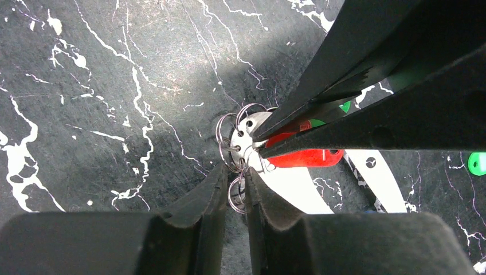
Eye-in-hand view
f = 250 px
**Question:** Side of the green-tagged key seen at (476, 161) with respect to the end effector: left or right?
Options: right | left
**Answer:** right

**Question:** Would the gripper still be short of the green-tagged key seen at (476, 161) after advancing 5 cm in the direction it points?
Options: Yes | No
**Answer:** No

